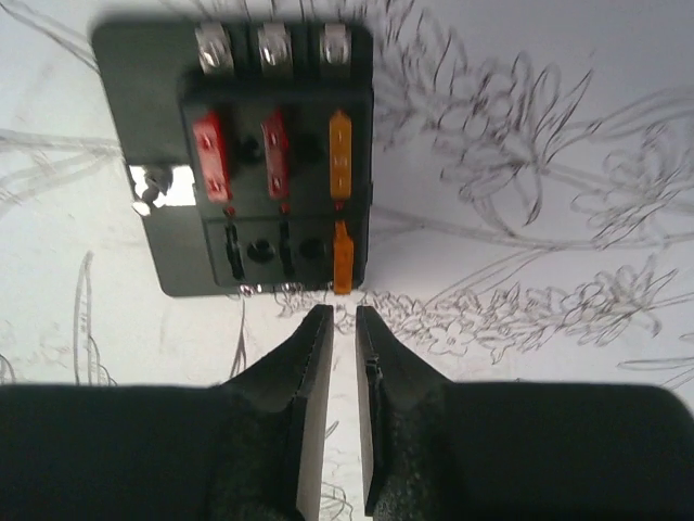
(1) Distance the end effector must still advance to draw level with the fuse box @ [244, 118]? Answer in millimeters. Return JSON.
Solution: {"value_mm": 10}
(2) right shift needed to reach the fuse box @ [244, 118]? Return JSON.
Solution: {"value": false}
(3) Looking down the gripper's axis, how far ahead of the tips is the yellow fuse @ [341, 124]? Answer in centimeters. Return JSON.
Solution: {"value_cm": 0.7}
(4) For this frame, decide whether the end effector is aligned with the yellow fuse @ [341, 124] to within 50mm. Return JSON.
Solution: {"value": false}
